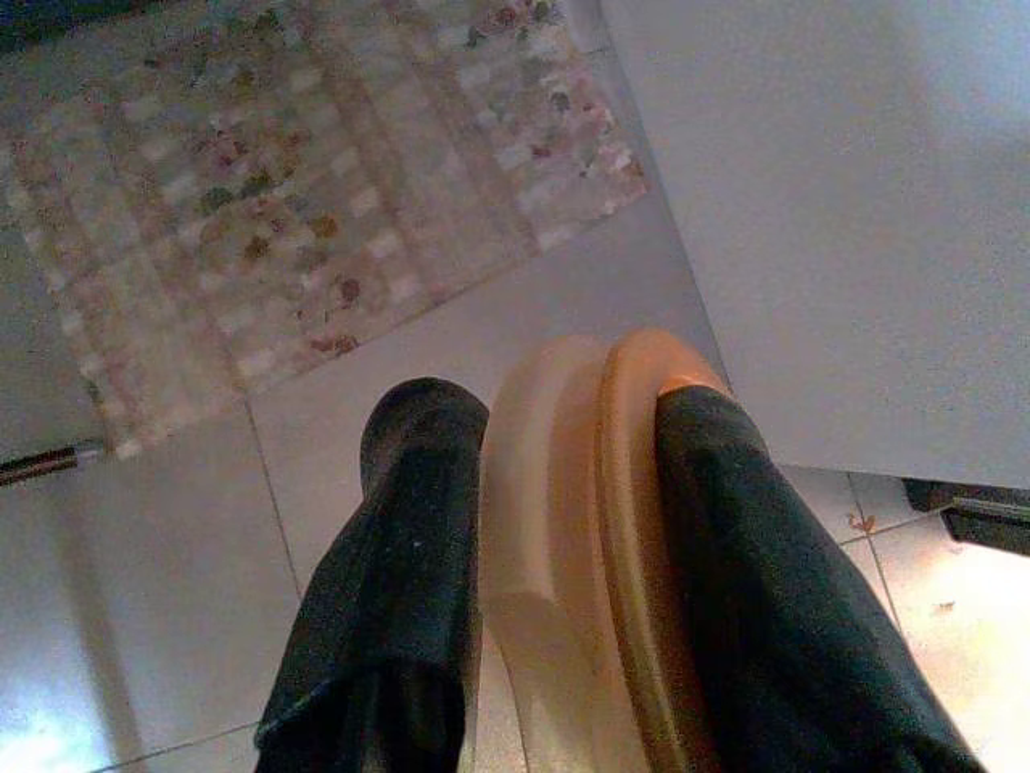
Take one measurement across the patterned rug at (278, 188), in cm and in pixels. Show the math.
Real size ≈ 59.9 cm
Opposite edges: (55, 297), (572, 46)
Size in the image = √((572 − 55)² + (297 − 46)²) = 575 px
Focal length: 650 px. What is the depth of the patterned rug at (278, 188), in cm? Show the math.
Distance = focal length × real size ÷ size in the image = 650 × 59.9 ÷ 575 = 67.7 cm
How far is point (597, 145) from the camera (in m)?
0.676
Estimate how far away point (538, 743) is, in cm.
6.8
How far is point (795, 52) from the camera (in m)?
0.366
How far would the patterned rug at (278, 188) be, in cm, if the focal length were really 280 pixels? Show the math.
Distance = focal length × real size ÷ size in the image = 280 × 59.9 ÷ 575 = 29.2 cm
